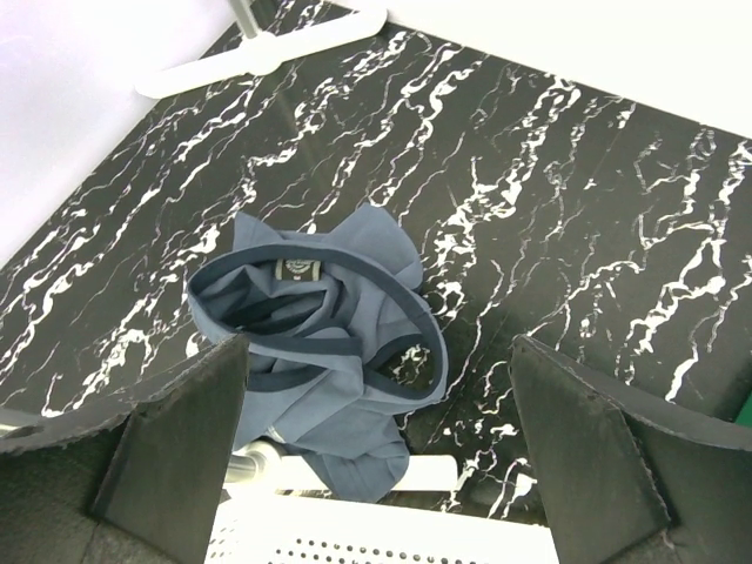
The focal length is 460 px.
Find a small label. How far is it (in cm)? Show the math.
Pixel: (301, 270)
Edges: (276, 269), (320, 271)
Size in the image = sqrt((320 - 276)**2 + (271 - 269)**2) = 44 px
True size ~ 4.0 cm
Depth = focal length * true size / size in the image = 460 * 4.0 / 44 = 41.8 cm
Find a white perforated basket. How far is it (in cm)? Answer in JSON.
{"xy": [260, 528], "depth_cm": 35.4}
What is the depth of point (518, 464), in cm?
41.5
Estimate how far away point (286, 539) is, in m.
0.345
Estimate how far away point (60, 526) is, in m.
0.064
